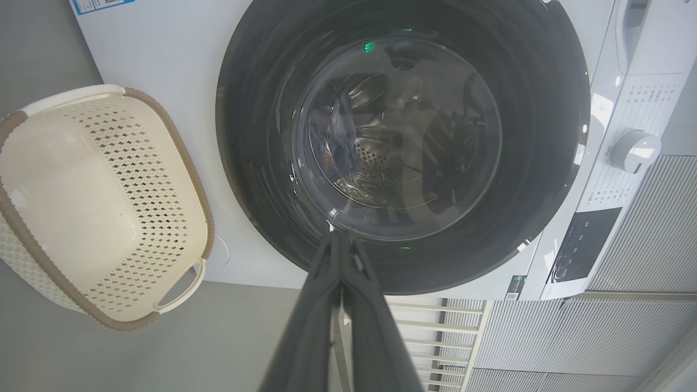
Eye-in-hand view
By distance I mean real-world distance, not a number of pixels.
Question: Point (134,107) from point (361,141), distance?
Answer: 31.8 cm

Question: Guess how far point (282,67) is from the lens.
Answer: 32.2 cm

Question: dist point (98,170) to point (282,67)?
Answer: 35.4 cm

Question: Work out whether point (361,141) or point (238,37) is the more distant one.
Answer: point (361,141)

Question: Determine the distance from point (144,151) to point (238,37).
Answer: 24.7 cm

Question: how far past point (134,107) is point (144,151), depth-wise
Answer: 5.4 cm

